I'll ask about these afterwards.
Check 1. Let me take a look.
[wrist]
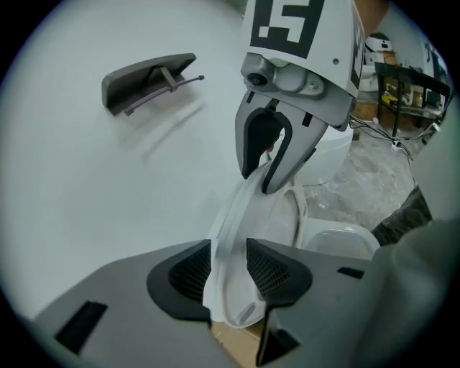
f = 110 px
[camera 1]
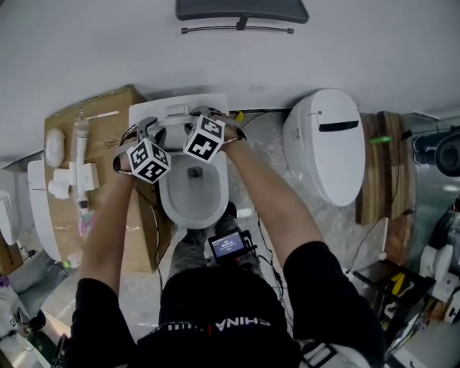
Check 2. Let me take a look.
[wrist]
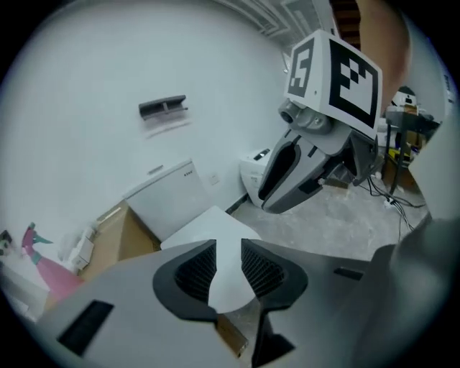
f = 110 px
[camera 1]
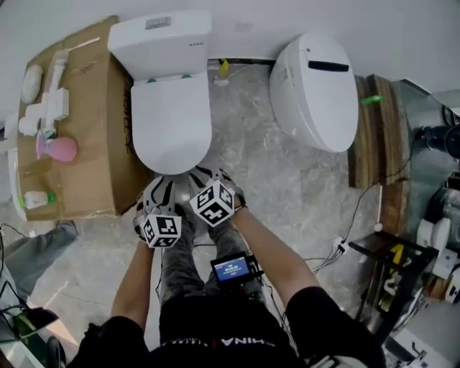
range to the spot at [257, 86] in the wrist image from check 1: 84 millimeters
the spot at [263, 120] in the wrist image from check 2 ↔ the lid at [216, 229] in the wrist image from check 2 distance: 1383 millimeters
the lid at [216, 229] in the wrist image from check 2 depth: 442 millimeters
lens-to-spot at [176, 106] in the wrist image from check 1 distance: 289 millimeters
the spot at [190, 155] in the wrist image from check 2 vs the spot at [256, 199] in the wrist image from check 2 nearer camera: the spot at [190, 155] in the wrist image from check 2
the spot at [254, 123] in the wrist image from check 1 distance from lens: 121 millimeters
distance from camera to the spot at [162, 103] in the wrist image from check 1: 252 millimeters
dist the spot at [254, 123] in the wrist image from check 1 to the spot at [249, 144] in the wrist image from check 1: 27 millimeters
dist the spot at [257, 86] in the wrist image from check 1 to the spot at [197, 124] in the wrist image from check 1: 332 millimeters
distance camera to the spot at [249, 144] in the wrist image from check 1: 137 millimeters
